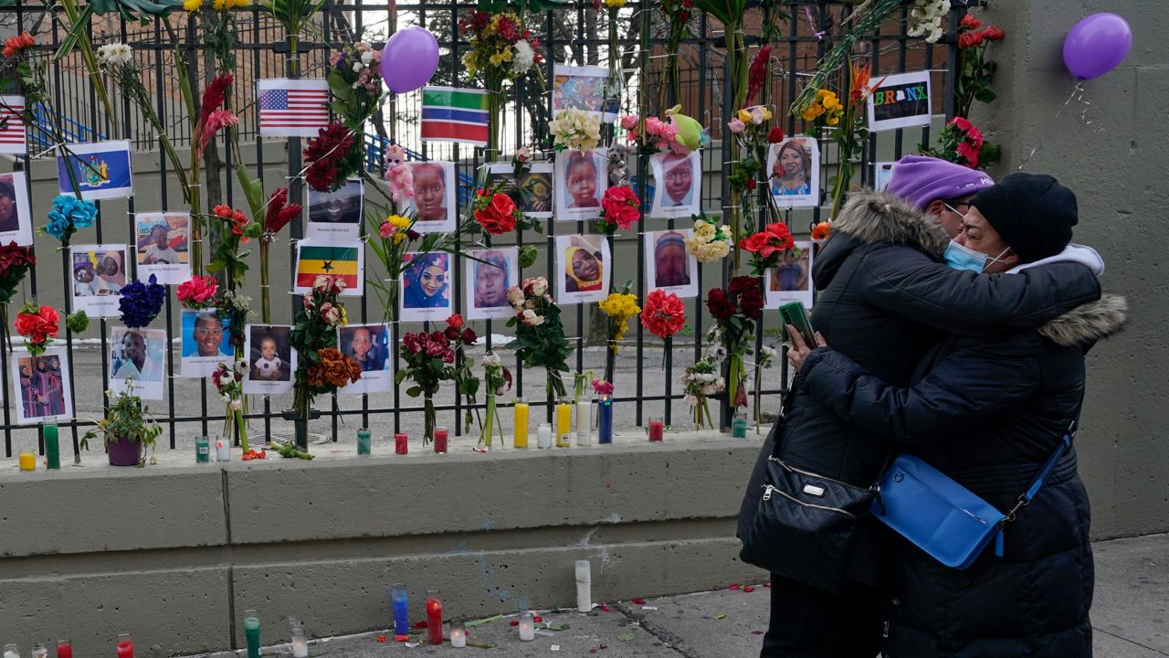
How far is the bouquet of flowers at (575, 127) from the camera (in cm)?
434.8
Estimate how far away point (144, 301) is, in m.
4.051
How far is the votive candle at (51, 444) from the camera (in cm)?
407.0
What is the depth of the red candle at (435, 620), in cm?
409.4
